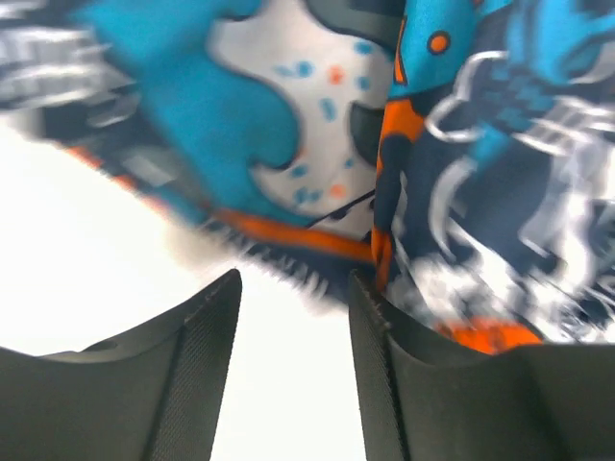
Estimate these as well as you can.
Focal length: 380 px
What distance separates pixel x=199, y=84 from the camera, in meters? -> 0.133 m
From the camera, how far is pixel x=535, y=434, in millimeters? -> 33 mm
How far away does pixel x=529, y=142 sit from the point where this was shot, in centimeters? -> 10.0 cm
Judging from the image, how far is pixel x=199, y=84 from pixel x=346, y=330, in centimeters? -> 13.4 cm
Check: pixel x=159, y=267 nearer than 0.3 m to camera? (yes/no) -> yes
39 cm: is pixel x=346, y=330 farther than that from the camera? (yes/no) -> no
